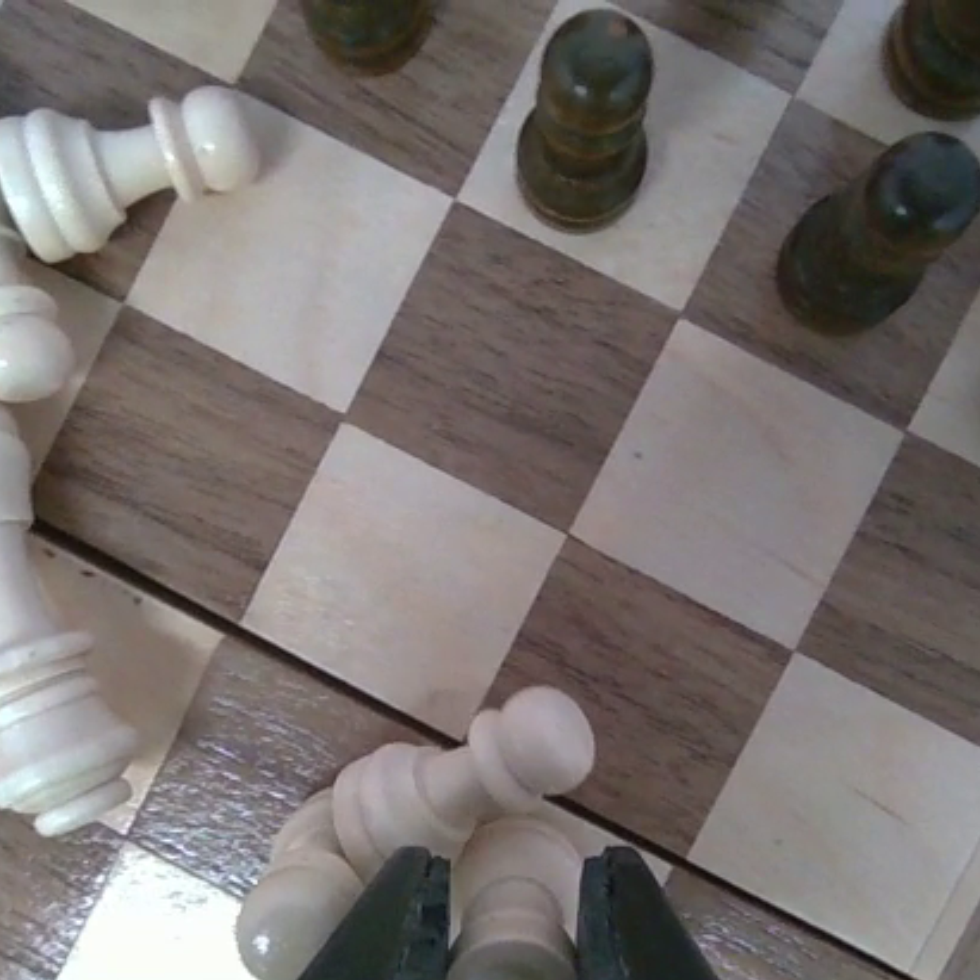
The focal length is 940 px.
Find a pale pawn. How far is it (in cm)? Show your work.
Position in the image: (70, 177)
Edge pixels: (3, 197), (252, 131)
Size in the image = sqrt((252 - 3)^2 + (197 - 131)^2) = 258 px
True size: about 2.8 cm
Distance from the camera = focal length * true size / size in the image = 940 * 2.8 / 258 = 10.2 cm
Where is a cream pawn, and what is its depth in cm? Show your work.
Position in the image: (404, 797)
Edge pixels: (339, 833), (589, 732)
Size in the image = sqrt((589 - 339)^2 + (833 - 732)^2) = 270 px
True size: about 2.9 cm
Distance from the camera = focal length * true size / size in the image = 940 * 2.9 / 270 = 10.1 cm
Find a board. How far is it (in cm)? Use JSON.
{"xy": [399, 454], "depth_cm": 11.3}
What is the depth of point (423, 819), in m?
0.097
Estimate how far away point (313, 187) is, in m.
0.113
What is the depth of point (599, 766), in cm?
11.3
